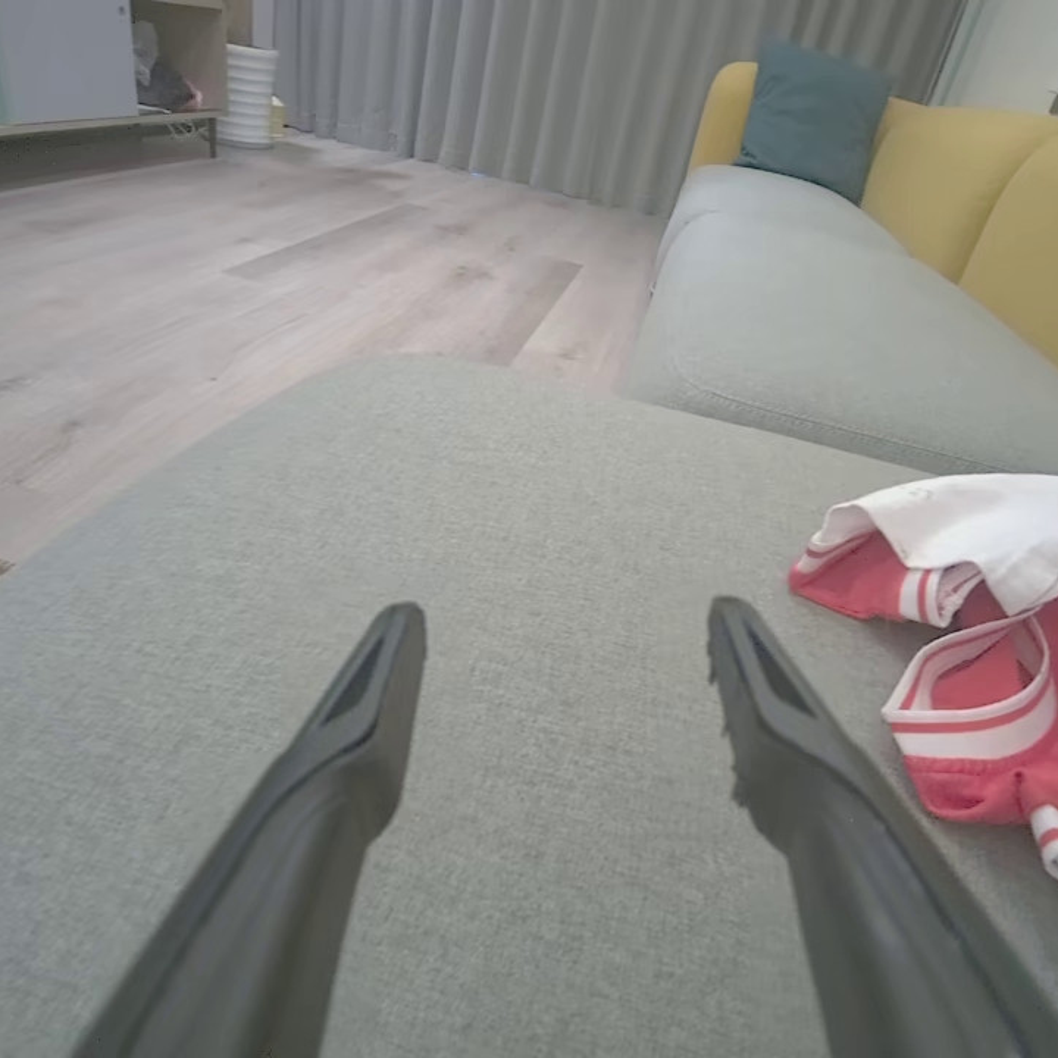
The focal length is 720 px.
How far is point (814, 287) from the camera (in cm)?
93.7
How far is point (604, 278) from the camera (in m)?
2.27
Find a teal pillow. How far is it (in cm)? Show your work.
Location: (820, 97)
Opposite edges: (751, 103), (872, 137)
Size in the image = √((872 - 751)² + (137 - 103)²) = 126 px
Physical size ≈ 42.5 cm
Depth = focal length × physical size / size in the image = 720 × 42.5 / 126 = 242.9 cm
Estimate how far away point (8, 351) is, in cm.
114.4
